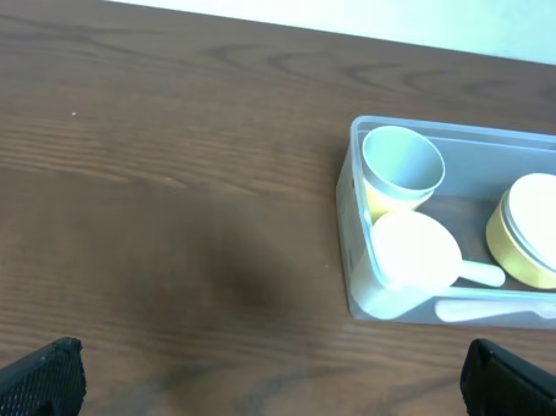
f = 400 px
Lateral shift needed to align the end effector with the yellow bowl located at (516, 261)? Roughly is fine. Right by 25 cm.
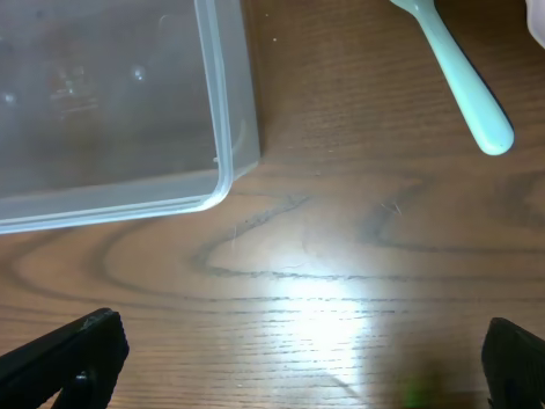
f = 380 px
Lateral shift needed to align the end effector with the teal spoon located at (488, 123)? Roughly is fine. Right by 12 cm.
